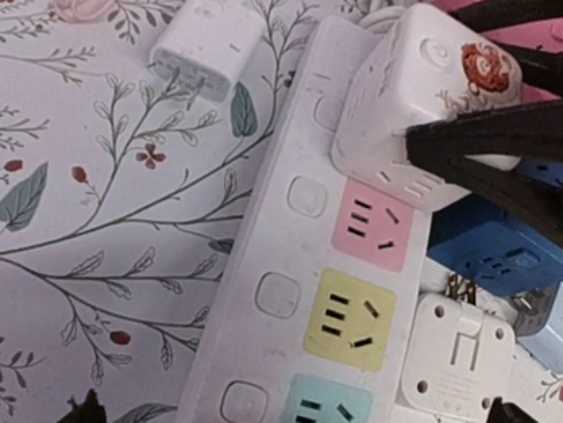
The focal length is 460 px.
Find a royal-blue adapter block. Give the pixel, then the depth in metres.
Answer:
(504, 250), 0.189 metres

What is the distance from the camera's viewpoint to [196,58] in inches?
7.48

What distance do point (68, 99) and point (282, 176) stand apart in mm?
107

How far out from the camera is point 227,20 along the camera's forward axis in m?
0.20

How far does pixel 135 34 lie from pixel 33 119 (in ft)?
0.22

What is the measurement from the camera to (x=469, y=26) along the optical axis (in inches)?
6.63

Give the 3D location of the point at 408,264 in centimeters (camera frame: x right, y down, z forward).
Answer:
(5.3, 2.2, 18.8)

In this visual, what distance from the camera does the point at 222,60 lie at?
0.636 feet

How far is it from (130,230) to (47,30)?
114 millimetres

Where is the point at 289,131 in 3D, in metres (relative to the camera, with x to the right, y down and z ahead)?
(0.003, -0.033, 0.189)

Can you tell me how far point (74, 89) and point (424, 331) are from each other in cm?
19.6

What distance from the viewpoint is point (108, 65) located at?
0.20 m

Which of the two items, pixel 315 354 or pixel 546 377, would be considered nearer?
pixel 315 354

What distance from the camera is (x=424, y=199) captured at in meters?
0.19

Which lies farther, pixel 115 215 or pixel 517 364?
pixel 517 364

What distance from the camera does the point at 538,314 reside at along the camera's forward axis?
0.22 m

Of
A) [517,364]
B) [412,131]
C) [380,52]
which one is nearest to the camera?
[412,131]

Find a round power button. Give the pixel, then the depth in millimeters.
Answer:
(435, 56), 146 millimeters

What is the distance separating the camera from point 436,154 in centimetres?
14.5
